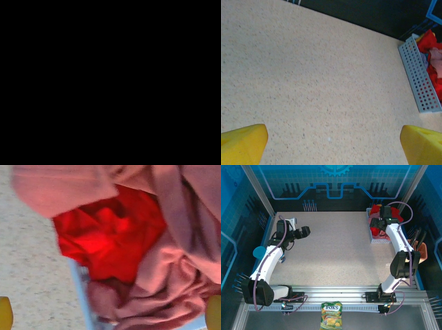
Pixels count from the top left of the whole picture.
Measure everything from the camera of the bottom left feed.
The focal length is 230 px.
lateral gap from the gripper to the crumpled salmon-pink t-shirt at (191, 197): right: 0.061 m
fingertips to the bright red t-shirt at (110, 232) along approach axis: 0.104 m
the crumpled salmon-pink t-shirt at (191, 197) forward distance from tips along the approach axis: 0.089 m
